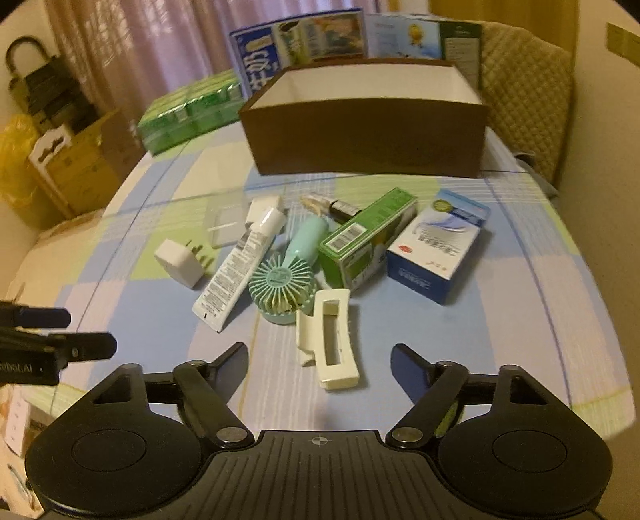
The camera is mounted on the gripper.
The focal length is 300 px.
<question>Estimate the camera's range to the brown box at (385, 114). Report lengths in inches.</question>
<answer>13.0 in</answer>
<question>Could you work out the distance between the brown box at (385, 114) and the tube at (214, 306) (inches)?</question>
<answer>12.0 in</answer>
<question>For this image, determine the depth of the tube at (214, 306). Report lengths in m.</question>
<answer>0.296 m</answer>
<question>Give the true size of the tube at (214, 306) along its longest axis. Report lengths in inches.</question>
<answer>5.4 in</answer>
